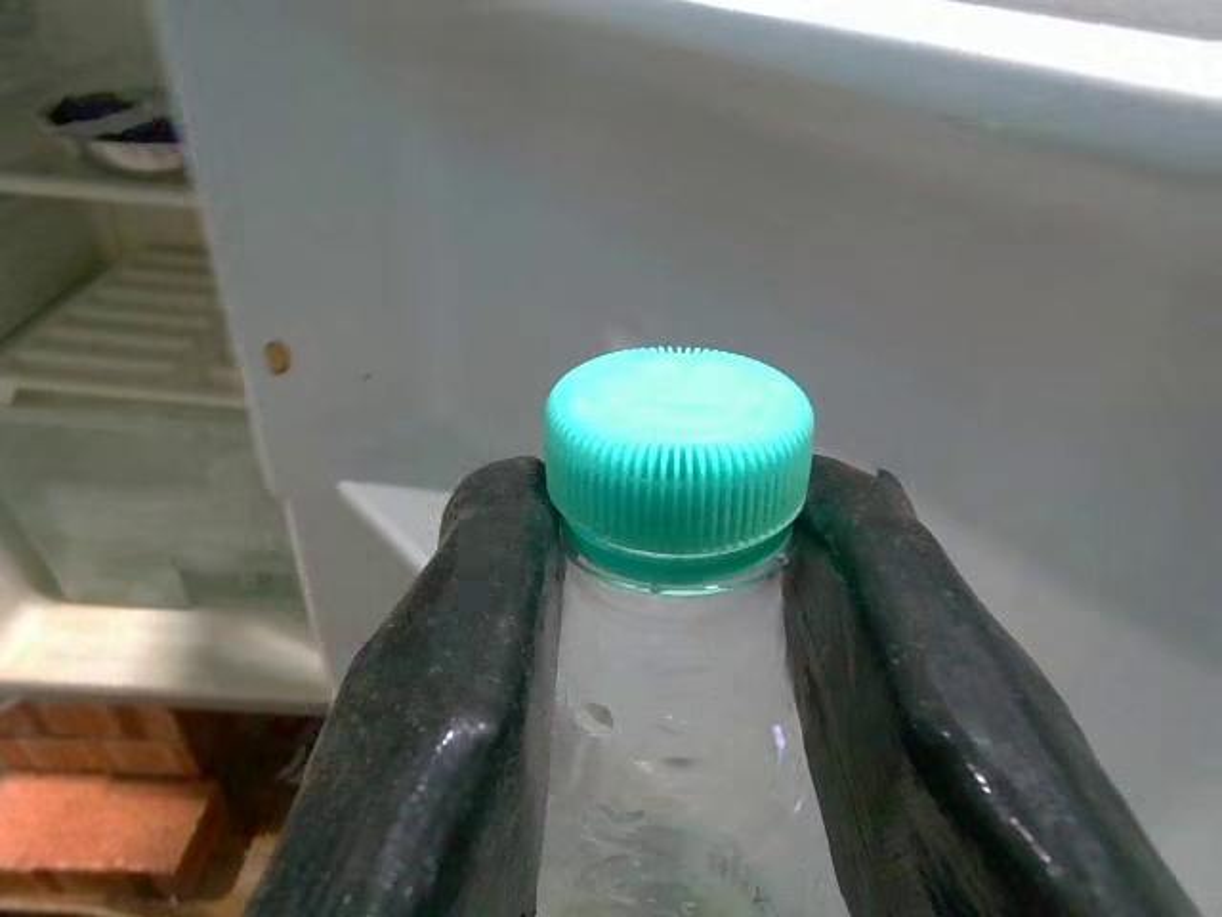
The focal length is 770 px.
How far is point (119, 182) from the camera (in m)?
0.488
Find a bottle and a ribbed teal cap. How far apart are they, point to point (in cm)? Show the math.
Bottle: at (676, 610), depth: about 8.3 cm
Ribbed teal cap: at (680, 447), depth: about 7.3 cm
Gap in the image plane: about 1.7 cm
Depth gap = 8.3 - 7.3 = 1.0 cm
Straight-line distance = sqrt(gap in the image plane^2 + depth gap^2) = sqrt(1.7^2 + 1.0^2) = 2.0 cm
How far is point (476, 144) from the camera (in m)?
0.274
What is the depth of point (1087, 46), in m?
0.095
